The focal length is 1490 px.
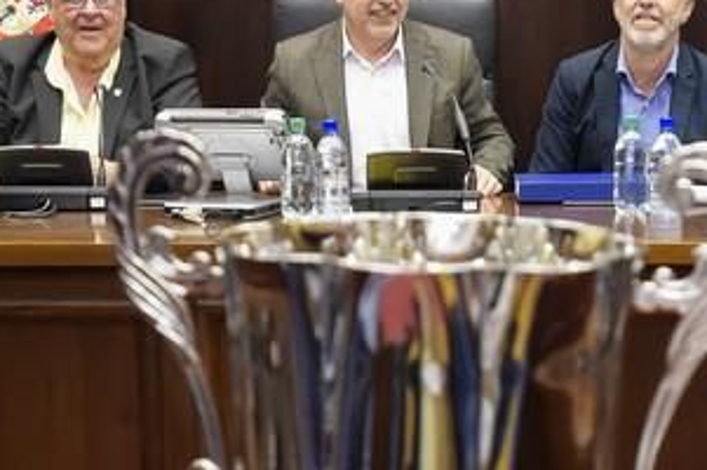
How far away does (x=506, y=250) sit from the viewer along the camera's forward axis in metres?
0.69

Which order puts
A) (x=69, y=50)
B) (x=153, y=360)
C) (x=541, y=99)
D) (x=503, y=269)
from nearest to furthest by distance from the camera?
(x=503, y=269), (x=153, y=360), (x=69, y=50), (x=541, y=99)

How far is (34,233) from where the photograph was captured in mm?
2469

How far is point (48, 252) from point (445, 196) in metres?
0.70

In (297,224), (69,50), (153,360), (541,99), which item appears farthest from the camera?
(541,99)

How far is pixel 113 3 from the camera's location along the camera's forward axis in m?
3.37

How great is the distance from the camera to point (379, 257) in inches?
27.1

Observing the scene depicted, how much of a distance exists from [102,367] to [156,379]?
0.29ft

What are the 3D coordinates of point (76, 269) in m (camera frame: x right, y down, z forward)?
(-0.44, 0.05, 2.37)

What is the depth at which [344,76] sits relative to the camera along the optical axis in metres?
3.61

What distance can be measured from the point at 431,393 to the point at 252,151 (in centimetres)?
217

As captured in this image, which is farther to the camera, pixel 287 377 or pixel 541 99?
pixel 541 99

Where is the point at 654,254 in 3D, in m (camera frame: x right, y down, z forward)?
(0.45, 0.03, 2.22)

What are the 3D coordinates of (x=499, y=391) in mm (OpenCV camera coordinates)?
(55, 59, 560)

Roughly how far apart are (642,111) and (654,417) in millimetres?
3006

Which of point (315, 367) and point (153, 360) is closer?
point (315, 367)

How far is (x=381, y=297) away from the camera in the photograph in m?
0.55

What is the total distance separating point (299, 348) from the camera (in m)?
0.58

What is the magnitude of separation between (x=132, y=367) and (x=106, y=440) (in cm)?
13

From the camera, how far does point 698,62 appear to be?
11.7 ft

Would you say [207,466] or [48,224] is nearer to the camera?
[207,466]

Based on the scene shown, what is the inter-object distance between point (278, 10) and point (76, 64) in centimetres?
58

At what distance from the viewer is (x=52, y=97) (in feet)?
11.3
